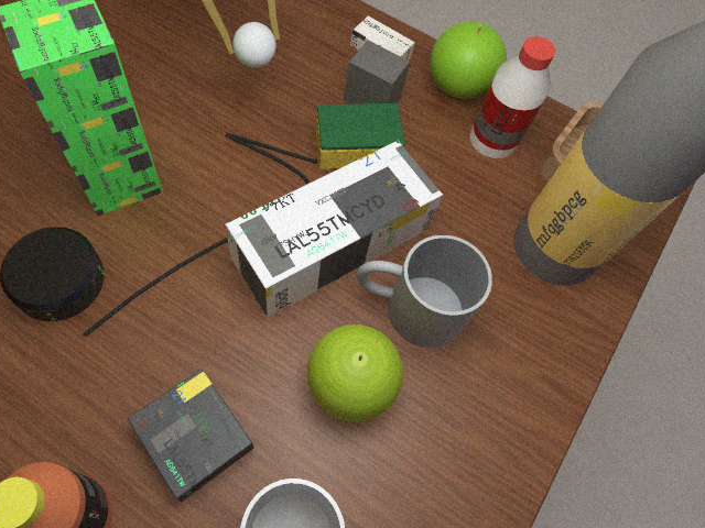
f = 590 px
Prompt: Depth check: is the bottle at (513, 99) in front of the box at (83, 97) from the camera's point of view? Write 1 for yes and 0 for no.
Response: 0

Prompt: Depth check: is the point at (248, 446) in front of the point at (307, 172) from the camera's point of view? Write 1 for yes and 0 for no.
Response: 1

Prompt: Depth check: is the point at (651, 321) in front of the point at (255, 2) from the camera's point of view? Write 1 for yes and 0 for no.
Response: 0

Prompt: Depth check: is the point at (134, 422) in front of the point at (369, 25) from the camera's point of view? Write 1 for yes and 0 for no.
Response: 1

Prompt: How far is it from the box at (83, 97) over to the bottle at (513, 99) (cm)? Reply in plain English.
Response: They're about 39.3 cm apart.

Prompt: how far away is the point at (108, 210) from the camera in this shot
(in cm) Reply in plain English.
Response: 58.5 cm from the camera.

